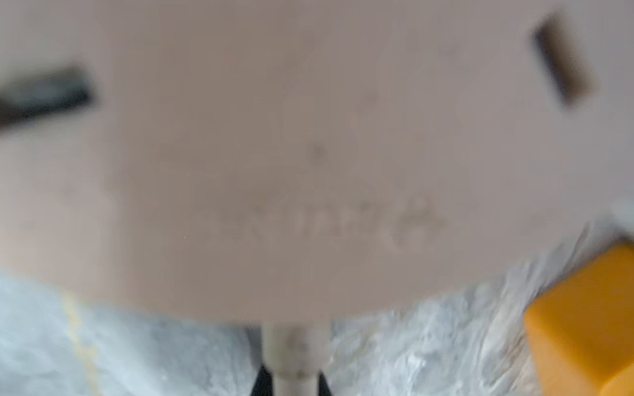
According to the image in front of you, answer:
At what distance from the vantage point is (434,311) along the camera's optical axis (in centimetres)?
11.7

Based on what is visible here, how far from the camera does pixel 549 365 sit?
138 millimetres

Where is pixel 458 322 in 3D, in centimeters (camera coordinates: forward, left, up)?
(12.5, -5.2, -4.4)

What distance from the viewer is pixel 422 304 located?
4.42 inches

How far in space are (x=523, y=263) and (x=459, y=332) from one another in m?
0.034

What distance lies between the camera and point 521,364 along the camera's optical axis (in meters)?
0.159

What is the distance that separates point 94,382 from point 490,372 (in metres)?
0.157

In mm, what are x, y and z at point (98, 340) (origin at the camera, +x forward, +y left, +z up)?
(77, 55, -34)

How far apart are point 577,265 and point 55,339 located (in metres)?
0.170

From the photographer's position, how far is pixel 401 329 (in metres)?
0.116

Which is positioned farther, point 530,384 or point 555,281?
point 530,384

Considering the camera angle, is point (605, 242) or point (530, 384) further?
point (530, 384)

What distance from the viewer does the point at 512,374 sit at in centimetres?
16.1

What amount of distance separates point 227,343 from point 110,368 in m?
0.031

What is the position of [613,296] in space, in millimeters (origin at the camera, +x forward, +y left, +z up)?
(118, -100, -32)

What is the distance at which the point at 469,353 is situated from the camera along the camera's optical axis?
0.455 ft

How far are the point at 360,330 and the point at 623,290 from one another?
3.54 inches

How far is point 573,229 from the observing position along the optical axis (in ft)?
0.372

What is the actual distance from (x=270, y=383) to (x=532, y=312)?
0.105m

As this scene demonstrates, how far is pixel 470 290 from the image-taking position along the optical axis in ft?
0.384
